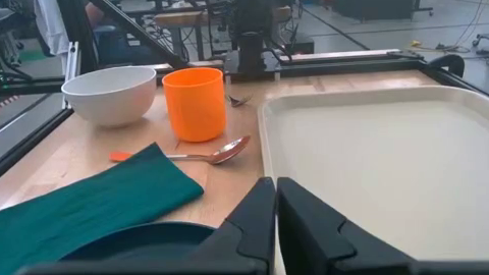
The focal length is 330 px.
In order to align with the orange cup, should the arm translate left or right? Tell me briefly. Should be left.
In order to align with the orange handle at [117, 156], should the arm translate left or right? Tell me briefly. Should be left.
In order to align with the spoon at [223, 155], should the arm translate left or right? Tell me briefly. Should be left.
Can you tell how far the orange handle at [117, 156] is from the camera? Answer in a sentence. Its depth is about 46.0 cm.
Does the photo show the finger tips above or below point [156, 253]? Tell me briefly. The finger tips appear above point [156, 253] in the photo.
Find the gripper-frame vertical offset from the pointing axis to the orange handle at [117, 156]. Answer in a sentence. It's 12.9 cm down in the gripper's frame.
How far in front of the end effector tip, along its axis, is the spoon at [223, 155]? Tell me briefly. The spoon at [223, 155]: 29.1 cm.
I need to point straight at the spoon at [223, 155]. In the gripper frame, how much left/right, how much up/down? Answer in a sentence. It's 4.1 cm left and 11.2 cm down in the gripper's frame.
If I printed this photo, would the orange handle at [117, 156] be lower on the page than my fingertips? No.
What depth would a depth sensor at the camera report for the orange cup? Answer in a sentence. That's 43.6 cm.
